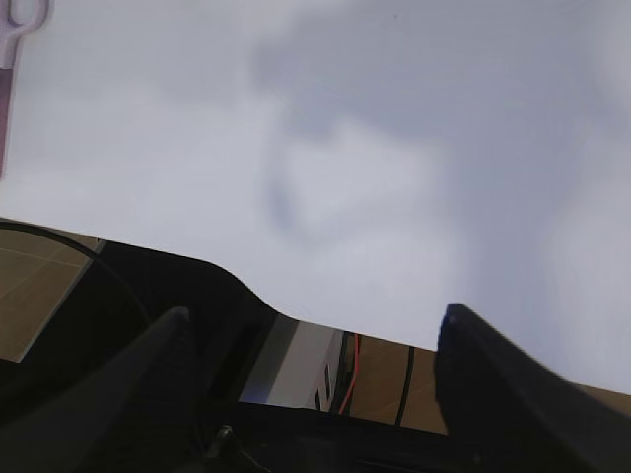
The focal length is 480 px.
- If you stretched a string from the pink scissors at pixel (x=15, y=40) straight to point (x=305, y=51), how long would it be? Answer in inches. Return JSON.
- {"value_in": 6.2}
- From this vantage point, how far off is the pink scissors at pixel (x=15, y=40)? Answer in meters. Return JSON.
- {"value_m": 0.263}
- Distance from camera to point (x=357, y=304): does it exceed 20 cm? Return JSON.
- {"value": true}
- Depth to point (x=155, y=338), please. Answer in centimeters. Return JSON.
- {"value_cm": 9.9}
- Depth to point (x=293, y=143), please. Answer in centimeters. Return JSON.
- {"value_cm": 25.9}
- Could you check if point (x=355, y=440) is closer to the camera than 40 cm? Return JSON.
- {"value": true}
